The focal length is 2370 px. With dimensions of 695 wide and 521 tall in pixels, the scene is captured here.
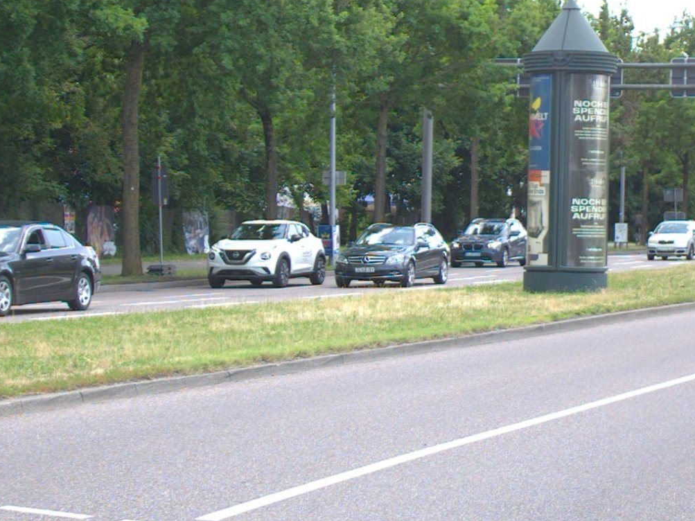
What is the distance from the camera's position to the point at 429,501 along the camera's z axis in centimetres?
1293

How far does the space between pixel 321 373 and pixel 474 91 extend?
56424 millimetres

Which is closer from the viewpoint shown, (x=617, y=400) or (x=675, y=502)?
(x=675, y=502)

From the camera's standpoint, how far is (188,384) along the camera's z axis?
19484 mm

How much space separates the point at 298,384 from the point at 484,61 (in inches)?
2152

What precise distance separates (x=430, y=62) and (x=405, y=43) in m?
9.25

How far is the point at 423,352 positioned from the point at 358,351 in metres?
1.71

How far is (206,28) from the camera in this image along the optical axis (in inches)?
2230

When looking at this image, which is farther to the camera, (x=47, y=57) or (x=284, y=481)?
(x=47, y=57)

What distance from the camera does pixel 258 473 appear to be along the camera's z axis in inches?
545

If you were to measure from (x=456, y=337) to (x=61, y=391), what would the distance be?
980cm

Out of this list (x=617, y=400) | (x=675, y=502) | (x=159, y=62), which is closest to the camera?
(x=675, y=502)

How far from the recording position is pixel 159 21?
1904 inches

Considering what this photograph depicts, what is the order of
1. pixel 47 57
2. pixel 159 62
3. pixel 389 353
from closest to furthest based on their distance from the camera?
pixel 389 353, pixel 47 57, pixel 159 62

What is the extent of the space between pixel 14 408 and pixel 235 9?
36.8 metres

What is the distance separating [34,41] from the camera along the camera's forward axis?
156 feet

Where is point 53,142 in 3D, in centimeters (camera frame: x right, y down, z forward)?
(-781, -313, 6307)

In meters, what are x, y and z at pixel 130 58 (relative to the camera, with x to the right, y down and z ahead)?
(-5.50, -5.07, 60.13)

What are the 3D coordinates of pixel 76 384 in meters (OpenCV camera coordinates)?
(-2.04, 0.92, 17.84)

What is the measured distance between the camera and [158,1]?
5245 cm

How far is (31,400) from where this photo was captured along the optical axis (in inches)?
665

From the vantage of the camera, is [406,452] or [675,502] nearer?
[675,502]

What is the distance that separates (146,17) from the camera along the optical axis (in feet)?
158
